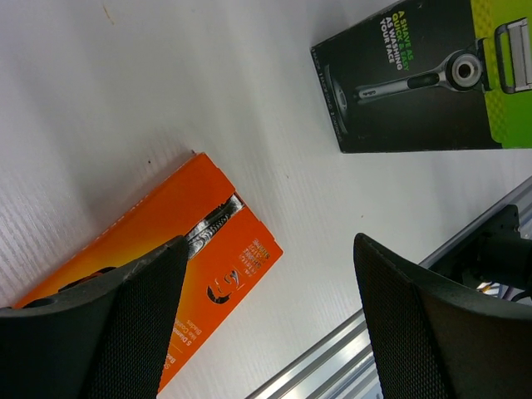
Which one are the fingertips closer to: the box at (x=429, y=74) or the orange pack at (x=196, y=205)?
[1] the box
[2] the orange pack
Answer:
2
